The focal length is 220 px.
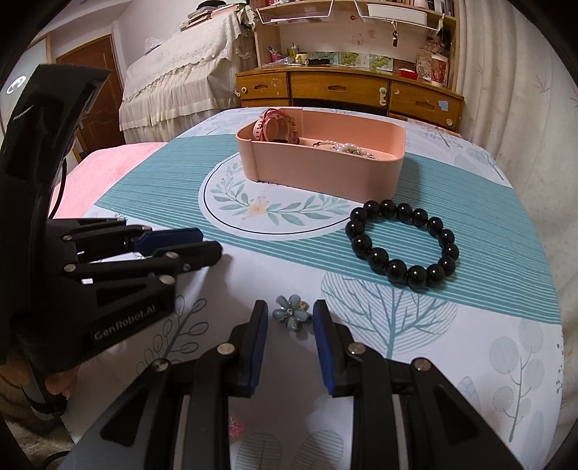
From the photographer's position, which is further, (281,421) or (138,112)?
(138,112)

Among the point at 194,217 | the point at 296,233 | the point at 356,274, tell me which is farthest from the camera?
the point at 194,217

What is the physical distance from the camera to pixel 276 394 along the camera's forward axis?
101 mm

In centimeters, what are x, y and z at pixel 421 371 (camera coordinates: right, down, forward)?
(4.7, 4.4, 6.0)

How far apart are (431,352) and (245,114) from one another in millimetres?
541

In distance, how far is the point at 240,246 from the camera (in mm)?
172

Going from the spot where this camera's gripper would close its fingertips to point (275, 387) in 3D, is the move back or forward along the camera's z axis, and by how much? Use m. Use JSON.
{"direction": "back", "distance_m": 0.026}

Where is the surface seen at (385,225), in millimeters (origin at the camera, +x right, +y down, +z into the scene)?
(81, -20, 175)

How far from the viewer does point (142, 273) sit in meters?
0.092

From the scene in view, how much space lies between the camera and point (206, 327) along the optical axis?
13.0cm

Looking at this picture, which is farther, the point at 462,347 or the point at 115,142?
the point at 115,142

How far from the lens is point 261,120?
0.230 metres

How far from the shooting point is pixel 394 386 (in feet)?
0.202

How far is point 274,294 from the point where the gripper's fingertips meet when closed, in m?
0.019

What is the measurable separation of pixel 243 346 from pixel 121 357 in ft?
0.385

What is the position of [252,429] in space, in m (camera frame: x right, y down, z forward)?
(-0.020, 0.096, 0.087)

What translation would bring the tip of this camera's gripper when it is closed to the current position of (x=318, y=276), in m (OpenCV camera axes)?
(0.018, -0.018, 0.019)

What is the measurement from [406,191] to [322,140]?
0.148 metres

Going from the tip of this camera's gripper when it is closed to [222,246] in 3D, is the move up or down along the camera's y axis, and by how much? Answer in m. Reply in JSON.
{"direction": "up", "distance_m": 0.038}

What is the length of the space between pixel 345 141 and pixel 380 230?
170 millimetres

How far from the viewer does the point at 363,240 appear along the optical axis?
149 millimetres

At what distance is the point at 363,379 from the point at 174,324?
0.415ft

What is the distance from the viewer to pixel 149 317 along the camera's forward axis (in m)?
0.077

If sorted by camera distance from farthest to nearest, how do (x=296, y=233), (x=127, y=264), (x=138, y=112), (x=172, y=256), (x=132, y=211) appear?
1. (x=138, y=112)
2. (x=132, y=211)
3. (x=296, y=233)
4. (x=172, y=256)
5. (x=127, y=264)

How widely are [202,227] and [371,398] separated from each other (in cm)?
18.6

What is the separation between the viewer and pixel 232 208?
0.205 meters

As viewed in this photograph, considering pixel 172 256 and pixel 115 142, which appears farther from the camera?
pixel 115 142
